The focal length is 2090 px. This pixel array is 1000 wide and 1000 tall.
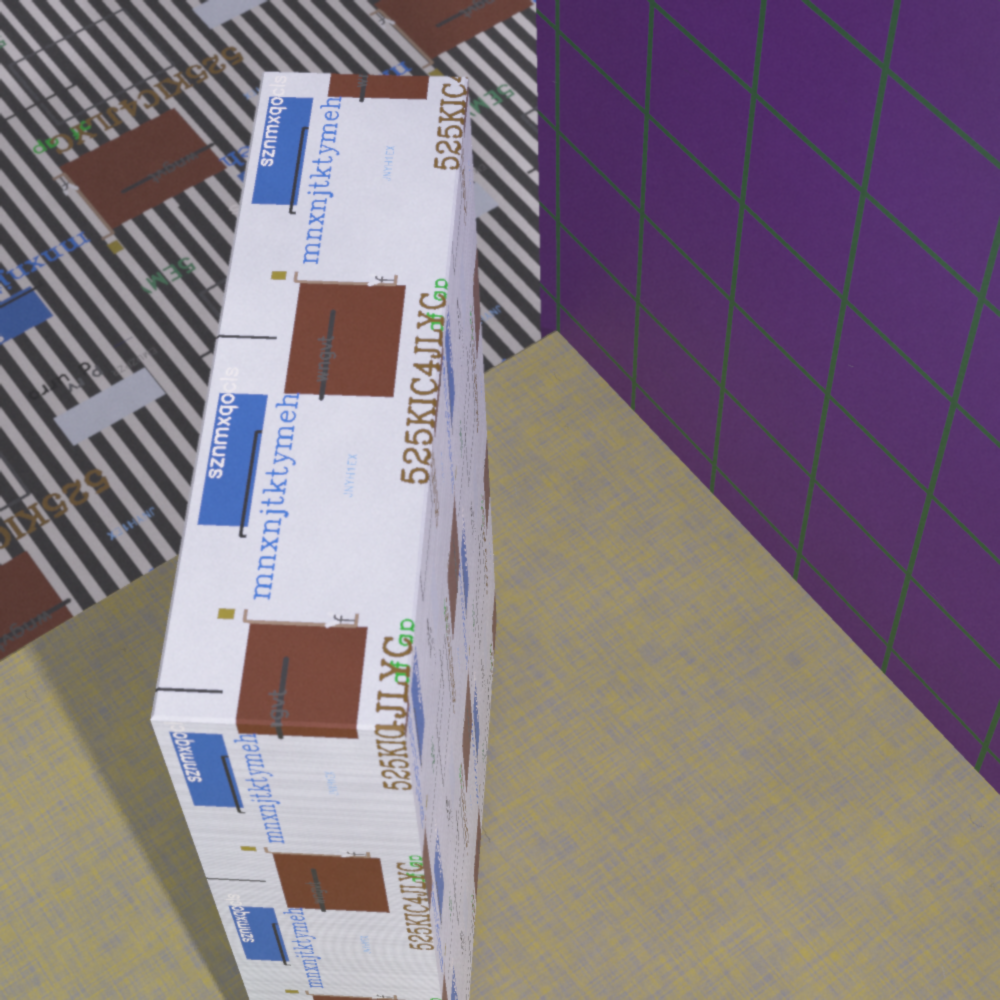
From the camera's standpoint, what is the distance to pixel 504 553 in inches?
32.59

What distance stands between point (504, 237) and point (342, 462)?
1.573 m

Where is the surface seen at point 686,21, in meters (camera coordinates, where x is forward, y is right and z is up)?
(0.665, 0.059, 0.152)

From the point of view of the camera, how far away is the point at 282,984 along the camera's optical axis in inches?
23.40

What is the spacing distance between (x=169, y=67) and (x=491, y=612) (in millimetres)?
1539

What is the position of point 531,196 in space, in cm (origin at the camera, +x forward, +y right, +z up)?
(207.8, 3.1, 30.2)

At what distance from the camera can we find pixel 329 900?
1.773 ft

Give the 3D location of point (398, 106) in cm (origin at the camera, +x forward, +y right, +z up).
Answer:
(56.0, -2.7, 10.5)

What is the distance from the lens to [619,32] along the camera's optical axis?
0.706 meters

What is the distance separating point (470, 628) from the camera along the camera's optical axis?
26.00 inches

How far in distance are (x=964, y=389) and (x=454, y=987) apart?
24.3cm

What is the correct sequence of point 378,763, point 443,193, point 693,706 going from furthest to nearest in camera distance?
point 693,706 → point 443,193 → point 378,763

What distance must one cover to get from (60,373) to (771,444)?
130.7cm

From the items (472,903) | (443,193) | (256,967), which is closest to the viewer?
(443,193)

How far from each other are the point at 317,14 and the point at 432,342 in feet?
5.860

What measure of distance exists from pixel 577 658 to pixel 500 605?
3.8 centimetres

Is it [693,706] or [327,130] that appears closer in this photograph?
[327,130]

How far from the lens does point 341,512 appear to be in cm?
48.9

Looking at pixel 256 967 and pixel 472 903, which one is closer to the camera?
pixel 256 967

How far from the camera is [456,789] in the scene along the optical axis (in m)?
0.625

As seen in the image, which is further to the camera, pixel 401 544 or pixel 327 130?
pixel 327 130

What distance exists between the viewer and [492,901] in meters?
0.747

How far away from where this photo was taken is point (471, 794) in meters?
0.697
